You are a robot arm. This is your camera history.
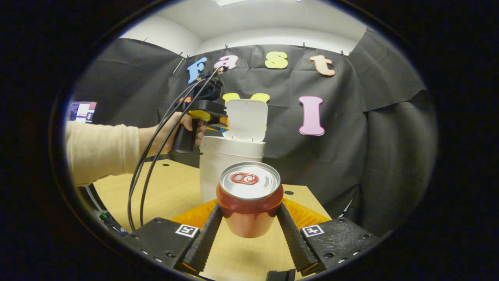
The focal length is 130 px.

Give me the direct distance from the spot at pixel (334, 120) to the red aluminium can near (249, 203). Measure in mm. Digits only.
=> 828
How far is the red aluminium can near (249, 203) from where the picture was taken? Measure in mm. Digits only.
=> 95
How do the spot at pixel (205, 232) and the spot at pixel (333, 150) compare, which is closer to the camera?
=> spot at pixel (205, 232)
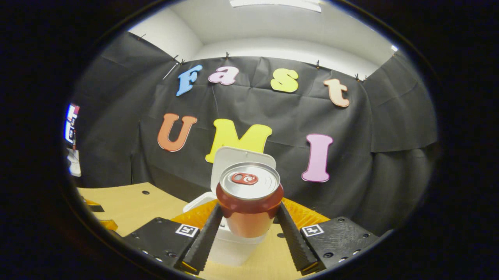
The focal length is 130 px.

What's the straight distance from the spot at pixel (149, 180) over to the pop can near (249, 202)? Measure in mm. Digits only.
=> 1067
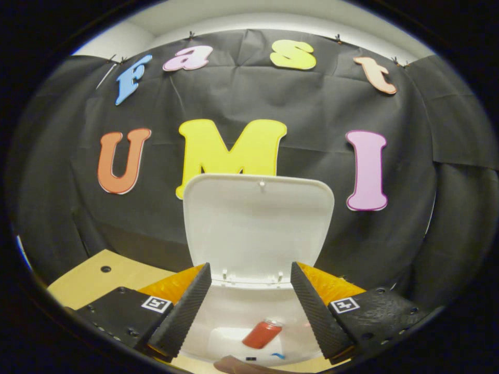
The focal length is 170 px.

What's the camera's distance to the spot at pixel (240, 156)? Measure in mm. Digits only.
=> 500
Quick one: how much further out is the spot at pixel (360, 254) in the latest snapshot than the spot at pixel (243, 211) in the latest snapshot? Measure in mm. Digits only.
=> 292
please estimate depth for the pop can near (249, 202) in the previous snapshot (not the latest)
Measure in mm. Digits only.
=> 93
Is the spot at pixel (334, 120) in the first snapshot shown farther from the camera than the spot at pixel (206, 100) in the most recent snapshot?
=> yep
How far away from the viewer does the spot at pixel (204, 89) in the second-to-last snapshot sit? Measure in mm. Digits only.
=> 804
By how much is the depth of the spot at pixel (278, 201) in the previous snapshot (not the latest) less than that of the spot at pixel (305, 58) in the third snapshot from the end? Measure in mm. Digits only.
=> 620
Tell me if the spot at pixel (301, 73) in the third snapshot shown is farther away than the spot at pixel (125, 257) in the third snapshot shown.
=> nope
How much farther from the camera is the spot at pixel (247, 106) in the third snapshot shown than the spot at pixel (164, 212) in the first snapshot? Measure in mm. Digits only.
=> 212
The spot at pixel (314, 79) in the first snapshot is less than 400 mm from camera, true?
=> nope
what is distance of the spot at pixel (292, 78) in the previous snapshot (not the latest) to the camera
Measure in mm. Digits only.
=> 735
